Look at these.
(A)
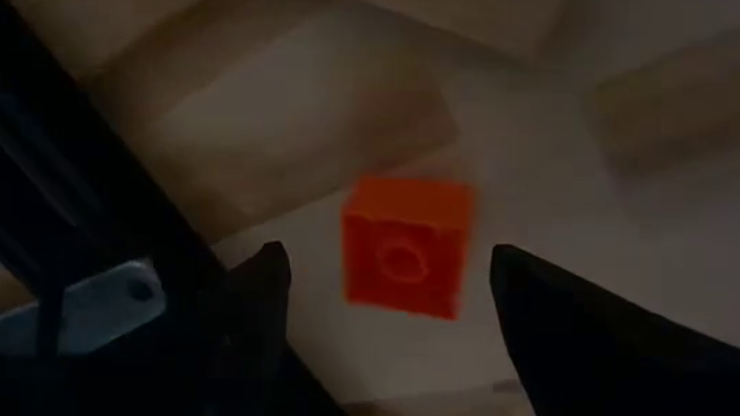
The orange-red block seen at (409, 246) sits 0.6 centimeters from the gripper's fingertips.
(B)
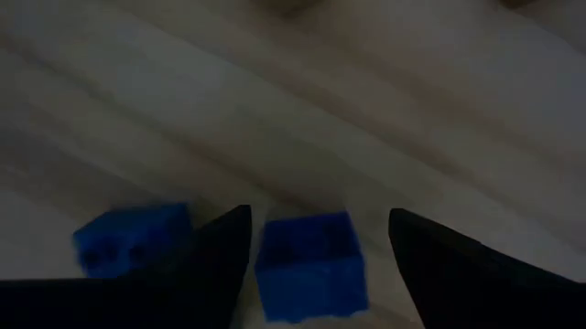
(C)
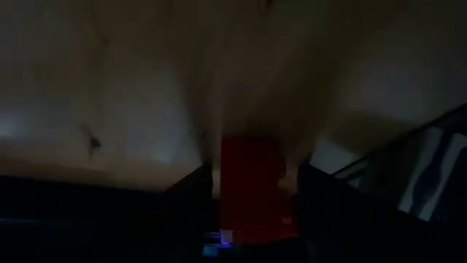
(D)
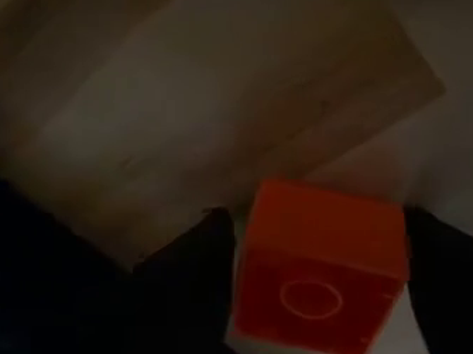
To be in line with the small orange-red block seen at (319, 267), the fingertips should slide 0.3 centimeters to the left.
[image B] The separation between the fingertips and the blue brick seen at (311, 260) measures 2.4 centimeters.
